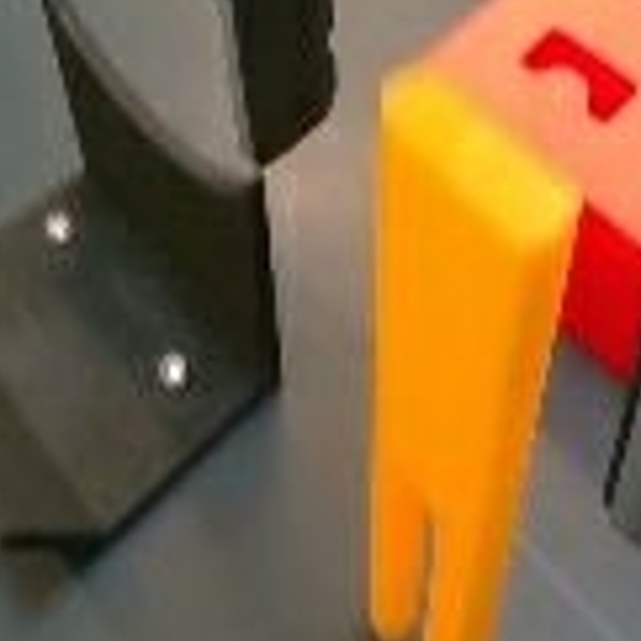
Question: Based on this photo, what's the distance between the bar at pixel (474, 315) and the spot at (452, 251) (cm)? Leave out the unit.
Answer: 1.0

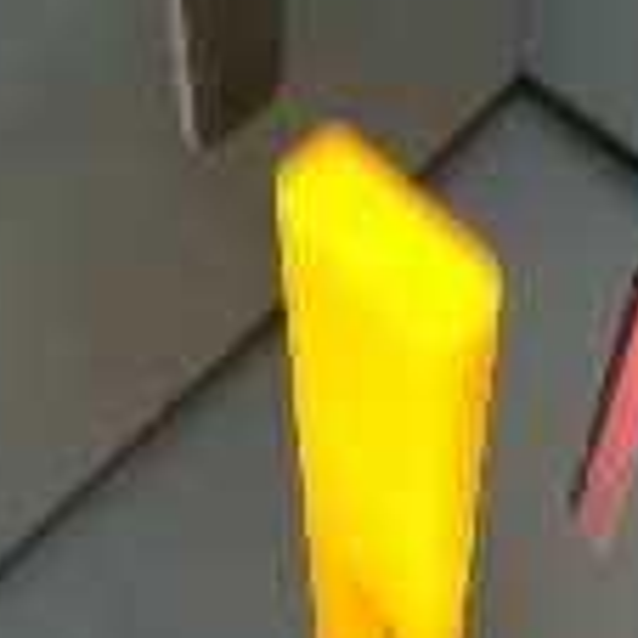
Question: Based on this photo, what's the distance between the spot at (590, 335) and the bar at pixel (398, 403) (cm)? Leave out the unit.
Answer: 20.1

